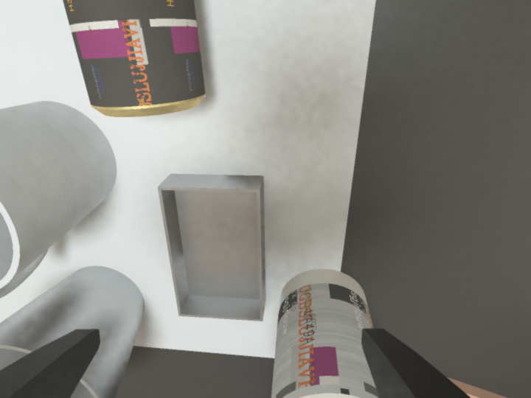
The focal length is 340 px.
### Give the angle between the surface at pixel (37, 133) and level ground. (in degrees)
89°

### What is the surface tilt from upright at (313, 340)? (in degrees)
0°

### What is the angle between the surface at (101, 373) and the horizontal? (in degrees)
83°

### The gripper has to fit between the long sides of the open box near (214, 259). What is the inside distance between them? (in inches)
2.1in

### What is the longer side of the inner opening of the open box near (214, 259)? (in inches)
3.7in

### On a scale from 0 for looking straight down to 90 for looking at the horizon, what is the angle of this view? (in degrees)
26°

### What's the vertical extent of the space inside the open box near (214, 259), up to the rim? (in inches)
0.7in

